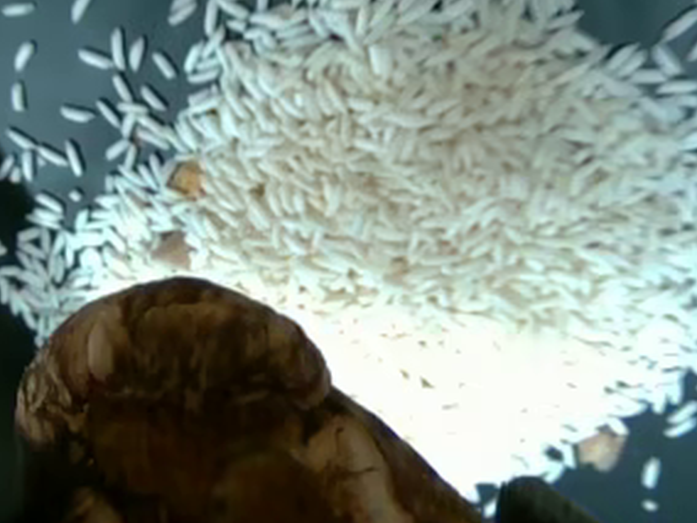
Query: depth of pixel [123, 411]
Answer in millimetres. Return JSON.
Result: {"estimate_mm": 79}
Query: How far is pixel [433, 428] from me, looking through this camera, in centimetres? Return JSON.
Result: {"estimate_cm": 17.1}
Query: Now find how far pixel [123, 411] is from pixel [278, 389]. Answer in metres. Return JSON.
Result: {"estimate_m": 0.016}
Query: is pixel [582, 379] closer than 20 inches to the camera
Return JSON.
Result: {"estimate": true}
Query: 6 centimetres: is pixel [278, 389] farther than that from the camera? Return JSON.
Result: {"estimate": true}
